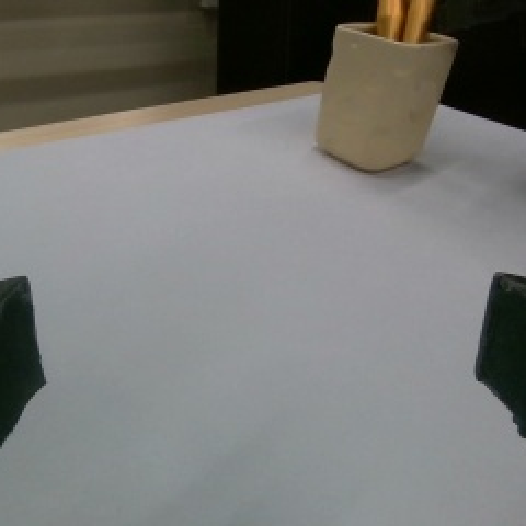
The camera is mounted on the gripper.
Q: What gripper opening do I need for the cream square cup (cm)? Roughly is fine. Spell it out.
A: Nine centimetres
